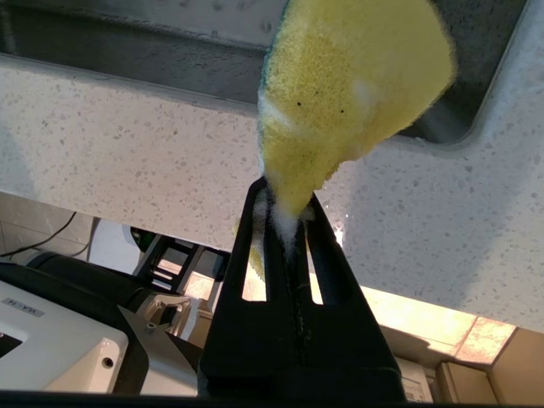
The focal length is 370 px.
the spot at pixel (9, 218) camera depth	141.1 cm.
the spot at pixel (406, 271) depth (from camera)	24.8 cm.
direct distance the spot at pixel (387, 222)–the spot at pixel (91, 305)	31.5 cm.
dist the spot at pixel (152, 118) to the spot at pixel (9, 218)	153.6 cm.
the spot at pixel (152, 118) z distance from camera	23.2 cm.
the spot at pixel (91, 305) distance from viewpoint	38.0 cm.
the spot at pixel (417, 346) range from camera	135.1 cm.
